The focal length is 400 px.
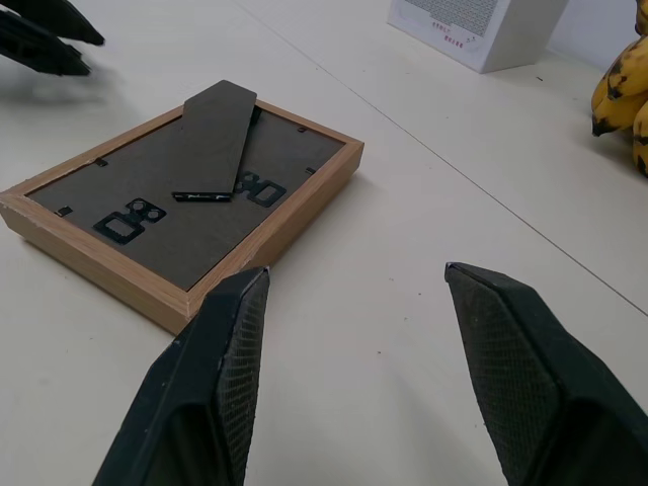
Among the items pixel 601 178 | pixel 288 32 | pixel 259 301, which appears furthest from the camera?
pixel 288 32

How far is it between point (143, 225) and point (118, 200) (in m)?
0.022

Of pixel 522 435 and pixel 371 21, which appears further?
pixel 371 21

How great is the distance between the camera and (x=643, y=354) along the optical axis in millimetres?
195

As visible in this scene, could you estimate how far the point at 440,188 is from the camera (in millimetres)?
268

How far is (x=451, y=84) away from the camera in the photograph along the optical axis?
1.317 ft

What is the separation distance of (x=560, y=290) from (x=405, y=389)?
0.119m

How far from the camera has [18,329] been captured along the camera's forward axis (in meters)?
0.159

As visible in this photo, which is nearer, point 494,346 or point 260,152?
point 494,346

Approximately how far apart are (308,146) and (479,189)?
12.3 centimetres

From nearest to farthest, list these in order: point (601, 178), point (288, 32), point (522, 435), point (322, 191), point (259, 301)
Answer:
point (522, 435)
point (259, 301)
point (322, 191)
point (601, 178)
point (288, 32)

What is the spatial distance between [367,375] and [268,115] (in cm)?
18.1

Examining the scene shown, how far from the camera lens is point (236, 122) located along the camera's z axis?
245mm

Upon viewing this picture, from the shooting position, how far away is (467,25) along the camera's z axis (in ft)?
1.394

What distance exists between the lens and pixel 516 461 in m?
0.068

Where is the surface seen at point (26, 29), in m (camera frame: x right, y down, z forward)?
(-0.181, -0.132, 0.245)

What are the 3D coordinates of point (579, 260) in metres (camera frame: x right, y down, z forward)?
(0.157, 0.011, 0.238)

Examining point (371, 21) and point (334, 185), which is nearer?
point (334, 185)

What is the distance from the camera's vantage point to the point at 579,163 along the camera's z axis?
0.320 metres

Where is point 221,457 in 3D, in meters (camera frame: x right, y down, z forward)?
(-0.015, 0.034, 0.063)

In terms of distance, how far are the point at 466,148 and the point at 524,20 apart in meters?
0.220

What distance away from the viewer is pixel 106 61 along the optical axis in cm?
32.5
